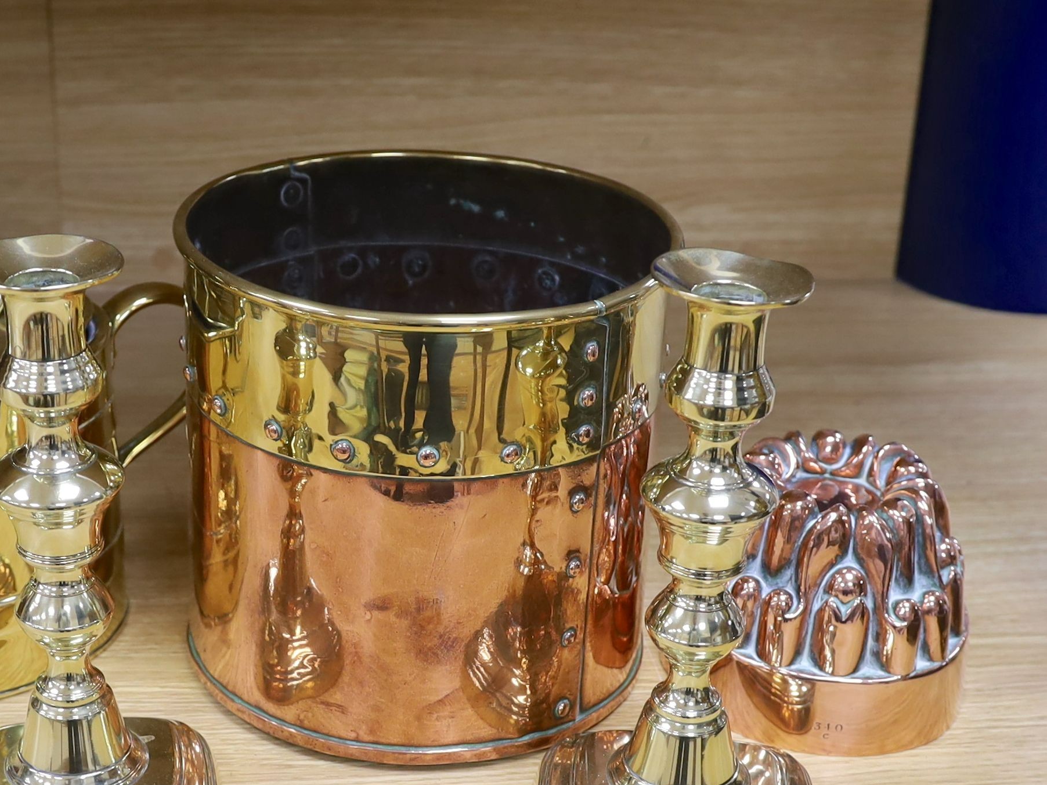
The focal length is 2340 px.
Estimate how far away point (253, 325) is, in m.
0.907
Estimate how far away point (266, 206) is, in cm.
104.0
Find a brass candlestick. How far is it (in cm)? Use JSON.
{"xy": [685, 733], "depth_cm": 90.3}
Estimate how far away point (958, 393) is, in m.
1.265
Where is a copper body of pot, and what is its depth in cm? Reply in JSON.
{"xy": [418, 446], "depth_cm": 89.5}
